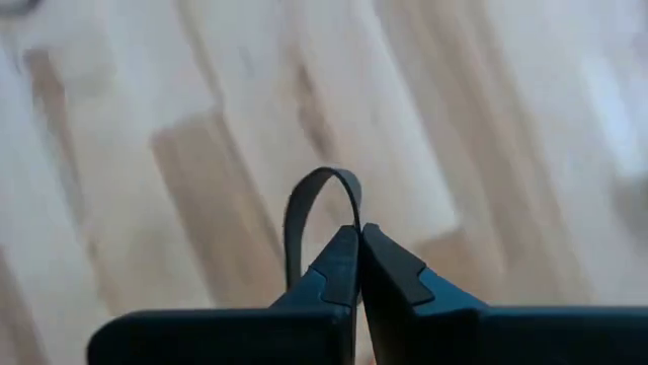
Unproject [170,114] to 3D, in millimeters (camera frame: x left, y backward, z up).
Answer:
(81, -166, 35)

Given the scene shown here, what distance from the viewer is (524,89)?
0.17 m

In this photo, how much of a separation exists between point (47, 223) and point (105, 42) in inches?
3.79

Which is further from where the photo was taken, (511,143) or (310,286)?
(511,143)

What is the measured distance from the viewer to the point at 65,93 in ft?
0.54

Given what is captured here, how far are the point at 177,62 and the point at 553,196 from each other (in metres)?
0.20

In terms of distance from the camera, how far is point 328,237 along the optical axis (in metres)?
0.17

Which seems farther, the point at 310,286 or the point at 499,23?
the point at 499,23

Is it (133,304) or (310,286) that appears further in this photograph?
(133,304)

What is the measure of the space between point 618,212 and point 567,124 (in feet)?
0.17

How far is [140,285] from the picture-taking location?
165 millimetres

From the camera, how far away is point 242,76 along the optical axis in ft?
0.55

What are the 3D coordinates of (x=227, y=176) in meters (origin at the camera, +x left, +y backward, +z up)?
(0.052, -0.166, 0.003)

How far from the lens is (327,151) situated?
16.7 centimetres

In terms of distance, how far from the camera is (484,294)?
0.17m

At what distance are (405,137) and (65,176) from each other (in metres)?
0.17

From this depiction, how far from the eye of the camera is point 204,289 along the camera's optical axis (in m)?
0.17
